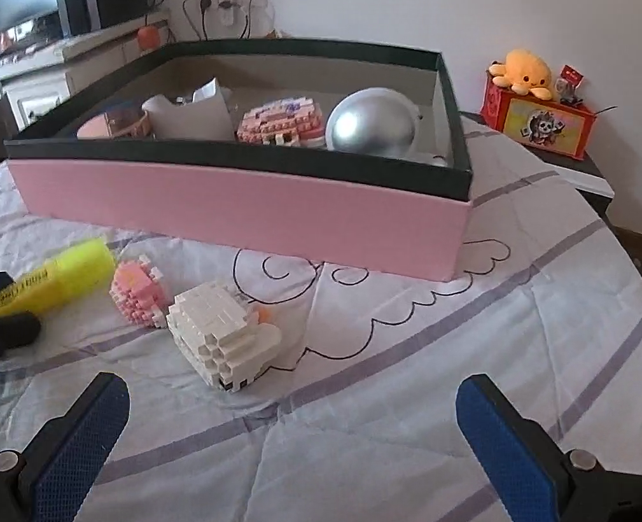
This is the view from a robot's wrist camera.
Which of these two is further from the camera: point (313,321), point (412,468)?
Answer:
point (313,321)
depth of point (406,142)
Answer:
0.17 m
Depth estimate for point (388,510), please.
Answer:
0.10 m
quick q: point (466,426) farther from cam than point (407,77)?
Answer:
no
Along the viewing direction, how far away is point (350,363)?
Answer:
0.15 m
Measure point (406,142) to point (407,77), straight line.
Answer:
0.20 m
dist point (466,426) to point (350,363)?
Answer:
0.06 m
